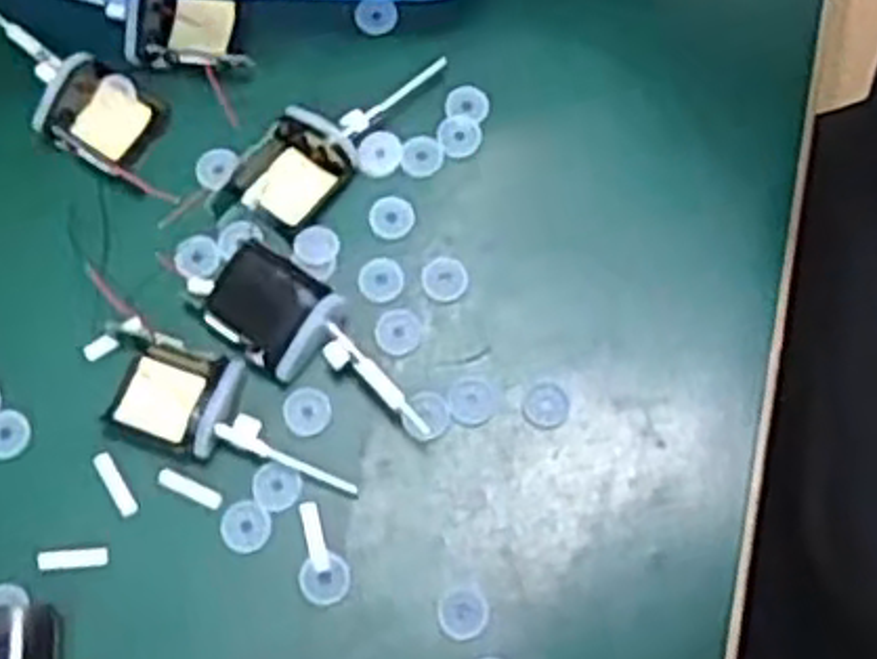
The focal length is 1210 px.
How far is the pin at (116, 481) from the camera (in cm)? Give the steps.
Opposite edges: (97, 453), (132, 516)
Real size: about 2.5 cm
Size in the image = sqrt((132 - 97)^2 + (516 - 453)^2) = 72 px
Depth = focal length * real size / size in the image = 1210 * 2.5 / 72 = 42.0 cm
